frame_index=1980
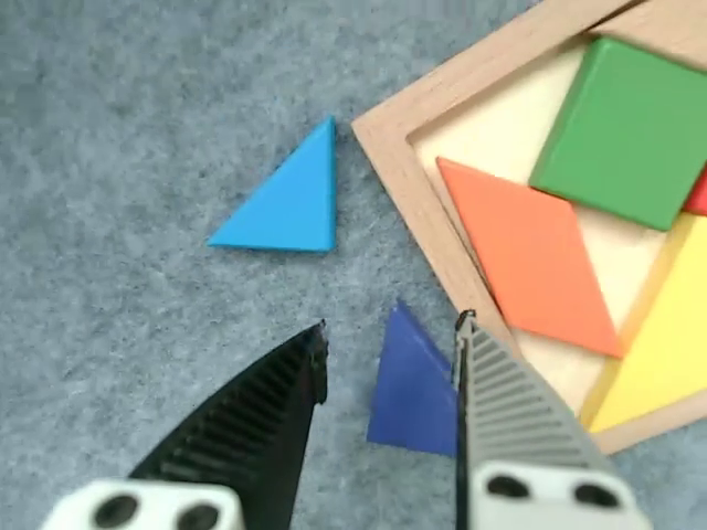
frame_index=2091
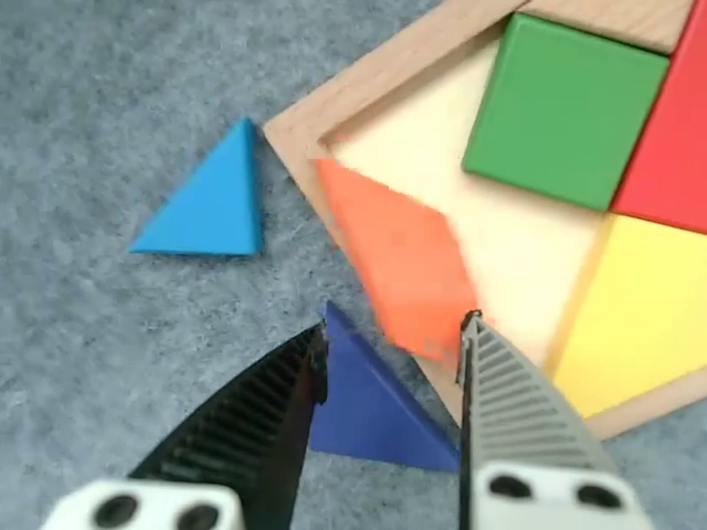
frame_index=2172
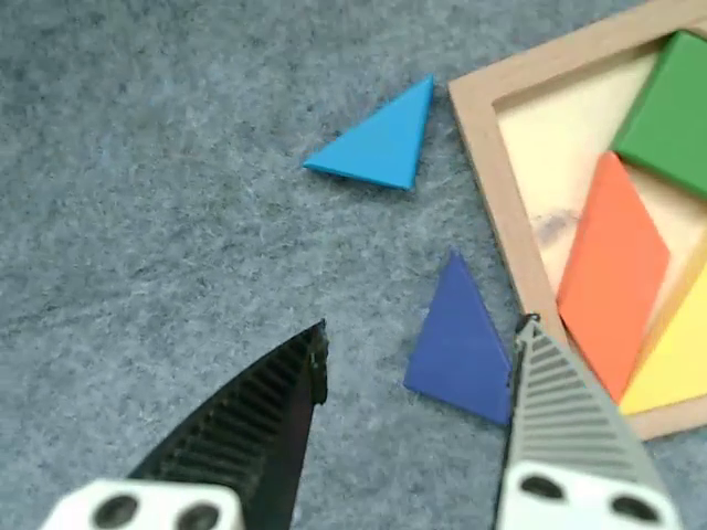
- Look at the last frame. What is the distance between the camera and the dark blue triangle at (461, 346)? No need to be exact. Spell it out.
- six inches
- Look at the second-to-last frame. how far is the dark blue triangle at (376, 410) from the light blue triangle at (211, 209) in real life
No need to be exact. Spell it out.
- three inches
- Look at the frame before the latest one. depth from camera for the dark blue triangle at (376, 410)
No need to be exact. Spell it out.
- six inches
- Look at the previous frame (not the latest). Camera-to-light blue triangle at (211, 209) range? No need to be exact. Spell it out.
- five inches
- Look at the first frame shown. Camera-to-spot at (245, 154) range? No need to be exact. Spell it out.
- five inches
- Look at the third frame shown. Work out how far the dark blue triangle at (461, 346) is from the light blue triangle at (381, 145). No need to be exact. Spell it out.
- three inches
